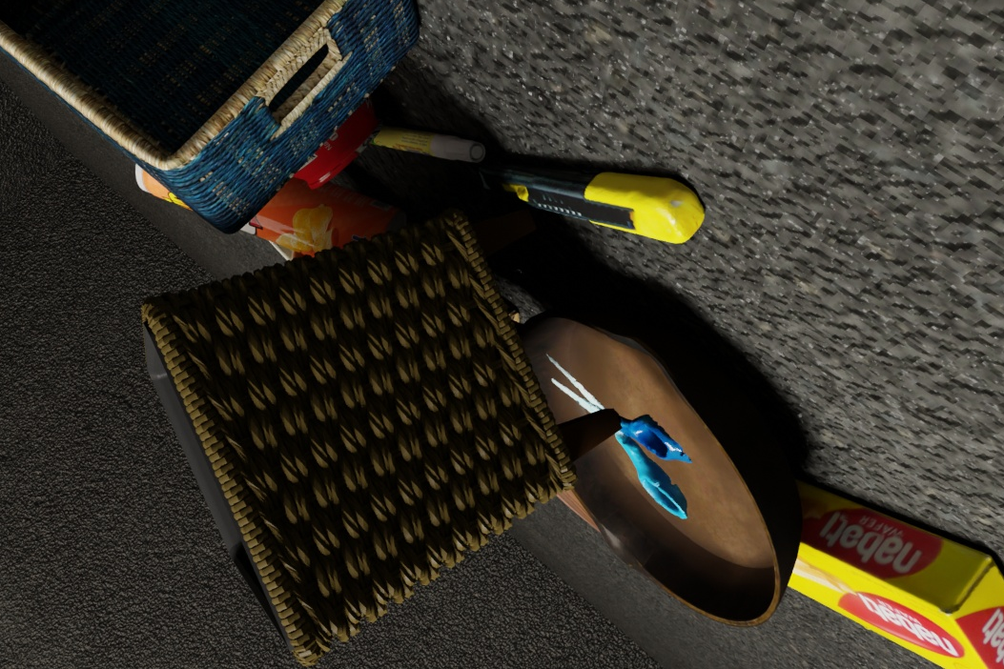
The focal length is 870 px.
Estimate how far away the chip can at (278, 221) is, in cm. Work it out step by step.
Opposite edges: (141, 189), (399, 211)
Real span across the line of sight ≈ 20.9 cm
Apparent span = sqrt((399 - 141)^2 + (211 - 189)^2) = 259 px
Depth = focal length * real span / apparent span = 870 * 20.9 / 259 = 70.2 cm
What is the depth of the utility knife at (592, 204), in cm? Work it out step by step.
Opposite edges: (482, 167), (703, 222)
Real span across the line of sight ≈ 11.4 cm
Apparent span = sqrt((703 - 482)^2 + (222 - 167)^2) = 228 px
Depth = focal length * real span / apparent span = 870 * 11.4 / 228 = 43.5 cm
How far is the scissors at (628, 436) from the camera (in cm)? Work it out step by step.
Opposite edges: (546, 353), (688, 517)
Real span across the line of sight ≈ 12.5 cm
Apparent span = sqrt((688 - 546)^2 + (517 - 353)^2) = 217 px
Depth = focal length * real span / apparent span = 870 * 12.5 / 217 = 50.1 cm
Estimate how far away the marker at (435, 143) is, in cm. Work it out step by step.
Opposite edges: (374, 135), (485, 153)
Real span across the line of sight ≈ 6.9 cm
Apparent span = sqrt((485 - 374)^2 + (153 - 135)^2) = 112 px
Depth = focal length * real span / apparent span = 870 * 6.9 / 112 = 53.6 cm
